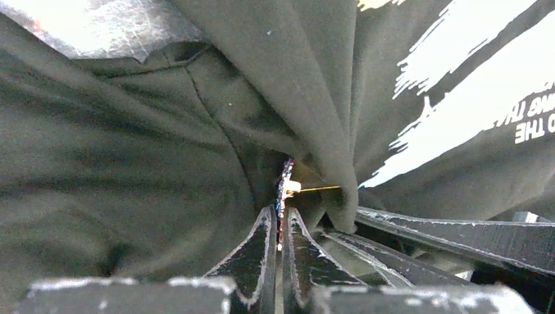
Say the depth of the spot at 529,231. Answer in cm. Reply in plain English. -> Its depth is about 12.0 centimetres.
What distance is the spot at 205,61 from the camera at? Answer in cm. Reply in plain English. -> It's about 13.2 centimetres away.
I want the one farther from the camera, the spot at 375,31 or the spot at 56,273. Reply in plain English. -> The spot at 375,31 lies farther out.
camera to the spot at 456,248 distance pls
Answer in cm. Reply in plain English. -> The depth is 13.3 centimetres.
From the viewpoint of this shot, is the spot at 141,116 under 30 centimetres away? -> Yes
